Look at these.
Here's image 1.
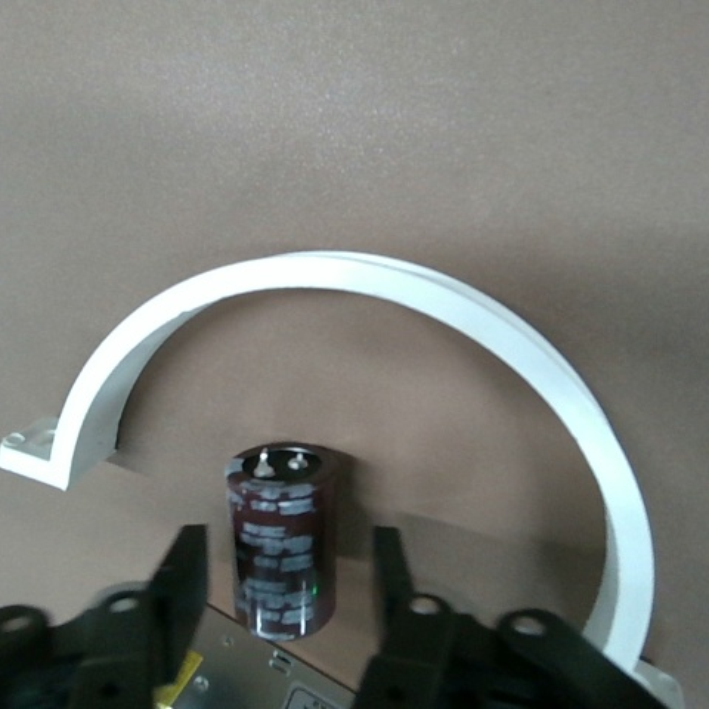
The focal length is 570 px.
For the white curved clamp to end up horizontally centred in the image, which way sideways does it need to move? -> right
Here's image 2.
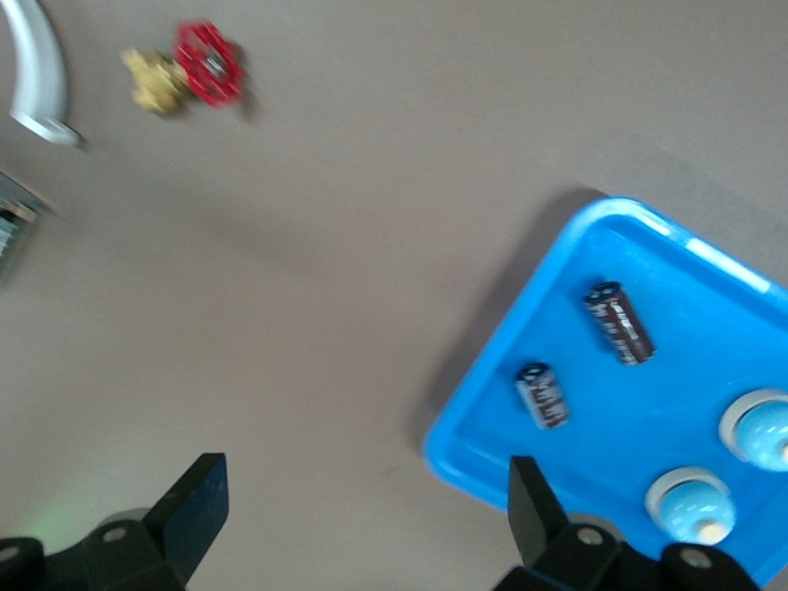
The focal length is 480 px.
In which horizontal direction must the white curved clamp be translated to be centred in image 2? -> right
